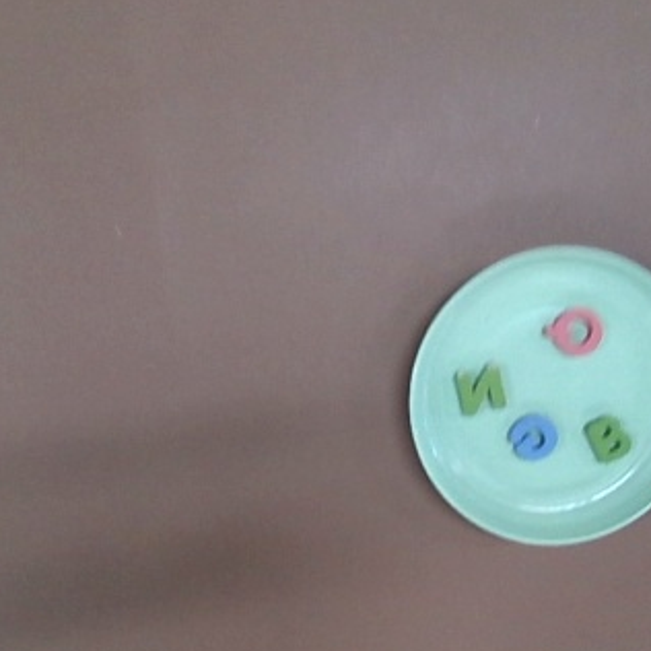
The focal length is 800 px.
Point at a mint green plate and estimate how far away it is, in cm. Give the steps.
Pixel: (561, 380)
Opposite edges: (559, 248), (559, 542)
Size in pixels = 542 - 248 = 294 px
Real size: about 19.7 cm
Distance = focal length * real size / size in pixels = 800 * 19.7 / 294 = 53.6 cm
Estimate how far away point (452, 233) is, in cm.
52.6
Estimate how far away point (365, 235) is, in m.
0.53
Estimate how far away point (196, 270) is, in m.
0.53
